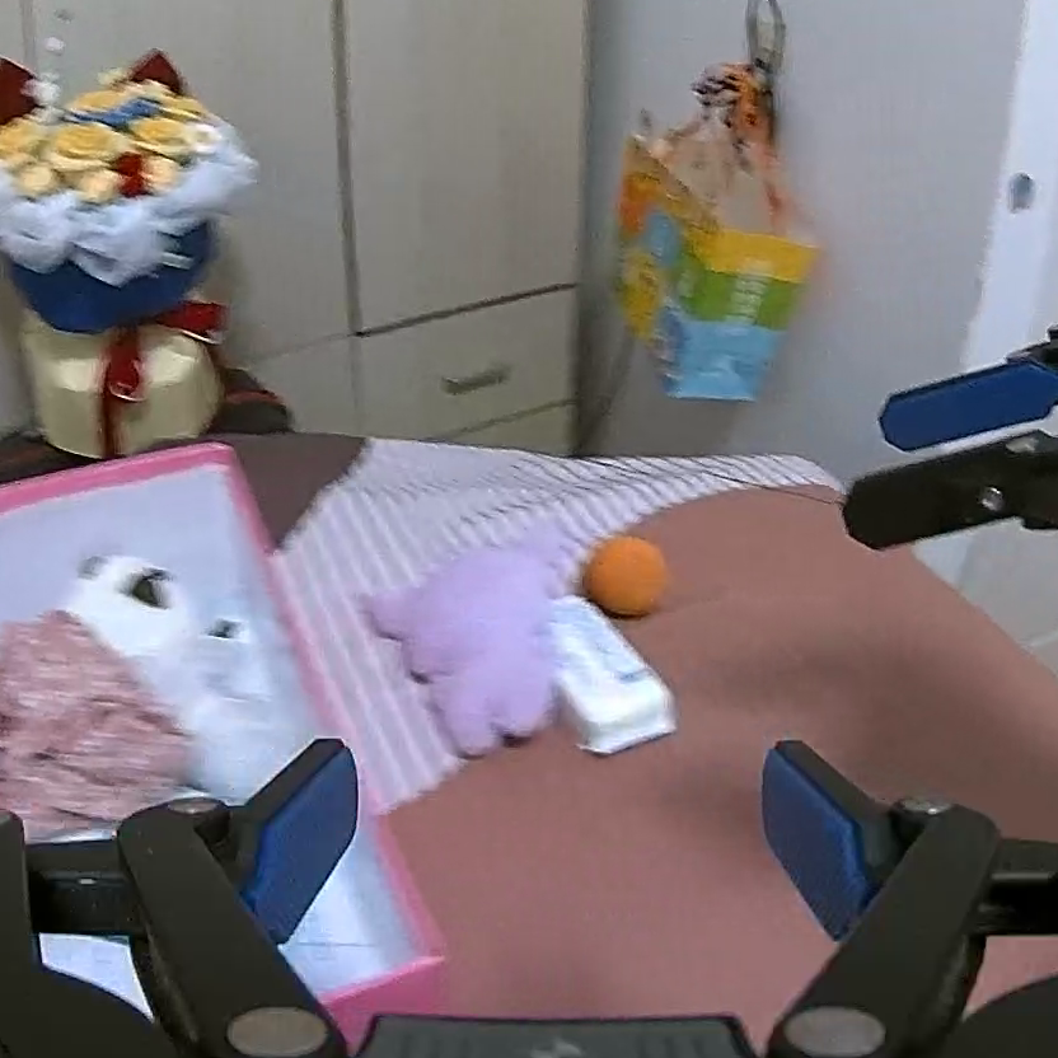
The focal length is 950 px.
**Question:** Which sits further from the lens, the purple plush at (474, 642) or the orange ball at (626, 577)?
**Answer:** Of the pair the orange ball at (626, 577) and the purple plush at (474, 642), the one farther out is the orange ball.

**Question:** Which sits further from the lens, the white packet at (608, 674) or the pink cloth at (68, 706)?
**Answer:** Of the pair the pink cloth at (68, 706) and the white packet at (608, 674), the one farther out is the white packet.

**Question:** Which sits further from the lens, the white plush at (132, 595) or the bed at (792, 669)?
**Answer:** Of the pair the bed at (792, 669) and the white plush at (132, 595), the one farther out is the bed.

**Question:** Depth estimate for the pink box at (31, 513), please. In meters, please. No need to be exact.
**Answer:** The pink box at (31, 513) sits 0.38 meters from the camera.

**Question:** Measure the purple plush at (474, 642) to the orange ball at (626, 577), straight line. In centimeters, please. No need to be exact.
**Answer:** Between the purple plush at (474, 642) and the orange ball at (626, 577), the distance is 10 centimeters.

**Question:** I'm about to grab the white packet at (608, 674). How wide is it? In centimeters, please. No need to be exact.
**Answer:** To grasp the white packet at (608, 674), the gripper must open about 4 centimeters.

